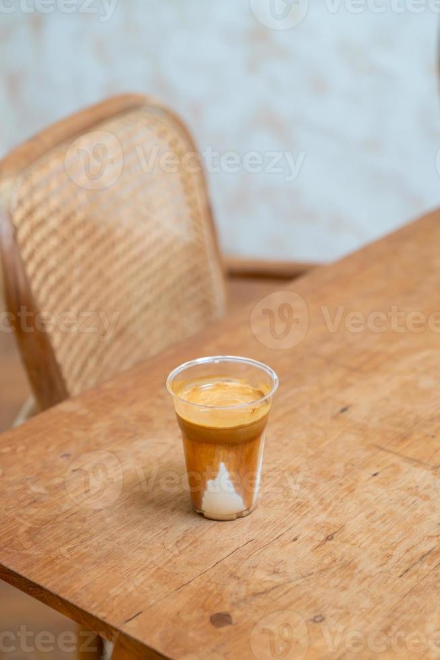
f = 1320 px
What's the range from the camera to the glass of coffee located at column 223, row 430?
95.4 cm.
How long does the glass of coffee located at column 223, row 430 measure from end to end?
12.0 cm.
